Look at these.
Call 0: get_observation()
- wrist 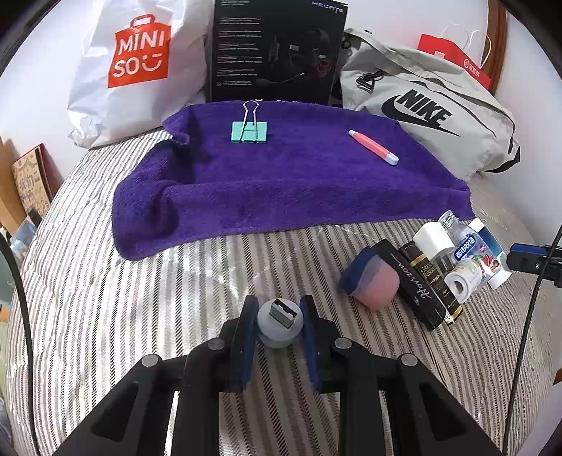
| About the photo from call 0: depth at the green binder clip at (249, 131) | 24.4 cm. |
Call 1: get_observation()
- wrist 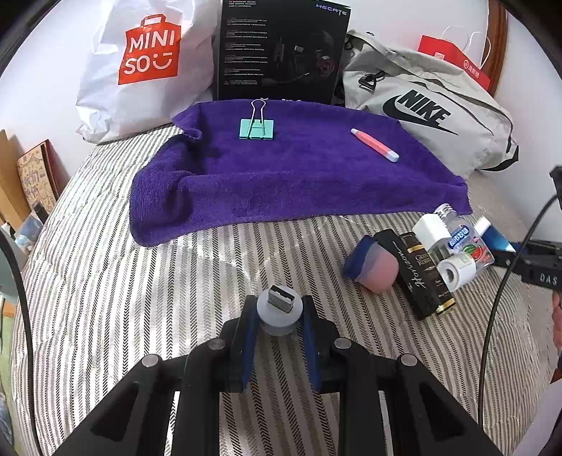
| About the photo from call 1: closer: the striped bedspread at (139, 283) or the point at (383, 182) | The striped bedspread at (139, 283). |
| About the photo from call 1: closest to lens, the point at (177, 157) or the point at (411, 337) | The point at (411, 337). |
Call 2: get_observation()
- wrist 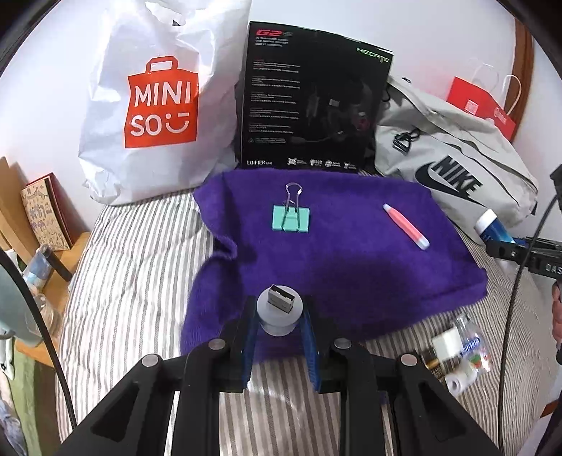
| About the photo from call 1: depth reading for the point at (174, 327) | 11.1 cm. |
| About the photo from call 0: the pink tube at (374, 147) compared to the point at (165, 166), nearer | The point at (165, 166). |
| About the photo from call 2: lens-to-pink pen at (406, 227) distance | 27.3 cm. |
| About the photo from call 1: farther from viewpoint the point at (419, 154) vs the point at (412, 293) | The point at (419, 154). |
